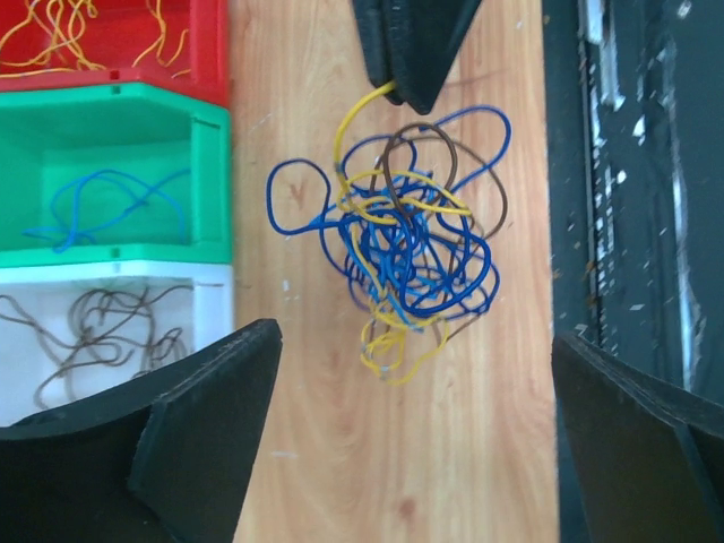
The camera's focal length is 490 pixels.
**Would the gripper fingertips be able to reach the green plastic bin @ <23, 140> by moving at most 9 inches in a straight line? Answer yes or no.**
no

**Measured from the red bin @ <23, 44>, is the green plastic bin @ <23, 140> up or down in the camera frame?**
down

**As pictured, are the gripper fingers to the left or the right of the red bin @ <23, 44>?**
right

